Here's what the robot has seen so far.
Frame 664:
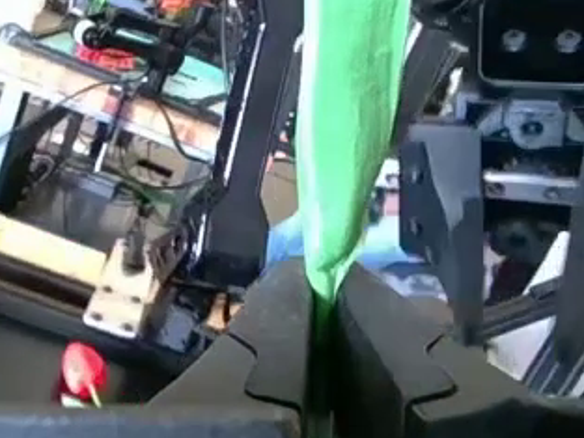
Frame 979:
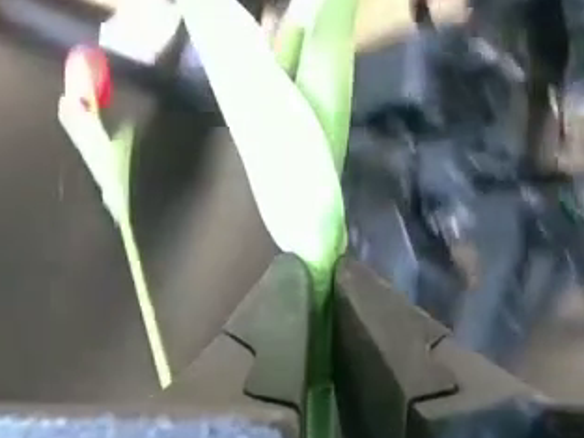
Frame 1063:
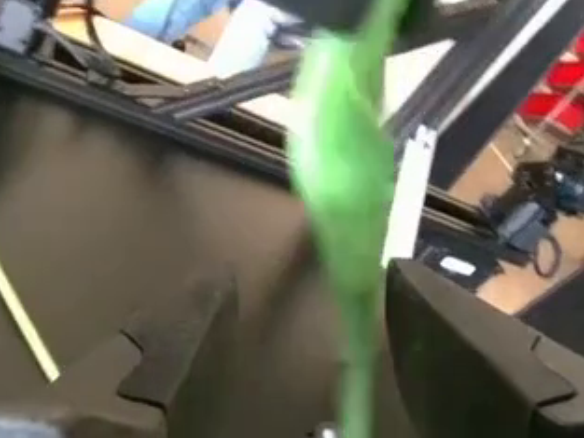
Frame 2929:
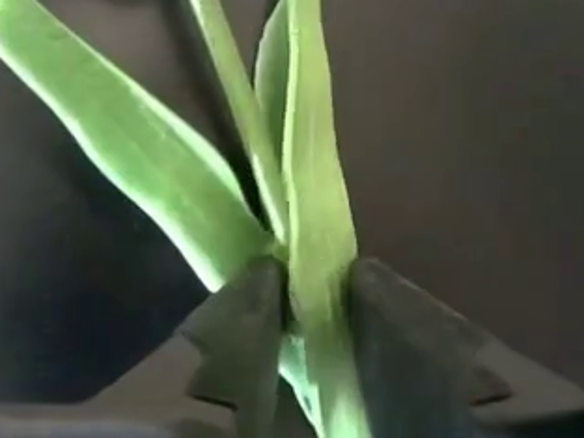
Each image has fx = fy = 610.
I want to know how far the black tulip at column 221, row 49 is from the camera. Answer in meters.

0.098

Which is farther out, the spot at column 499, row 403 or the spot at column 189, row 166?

spot at column 189, row 166

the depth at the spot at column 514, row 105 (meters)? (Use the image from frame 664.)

0.242

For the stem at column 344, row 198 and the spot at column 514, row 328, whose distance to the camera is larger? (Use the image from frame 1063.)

stem at column 344, row 198

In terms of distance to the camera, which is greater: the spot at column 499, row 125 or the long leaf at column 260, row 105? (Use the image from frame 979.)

spot at column 499, row 125

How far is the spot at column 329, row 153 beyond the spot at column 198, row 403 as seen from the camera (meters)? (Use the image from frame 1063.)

0.027

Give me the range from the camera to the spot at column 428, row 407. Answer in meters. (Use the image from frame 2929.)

0.071

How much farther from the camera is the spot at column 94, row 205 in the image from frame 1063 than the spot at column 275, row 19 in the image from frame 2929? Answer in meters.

0.297

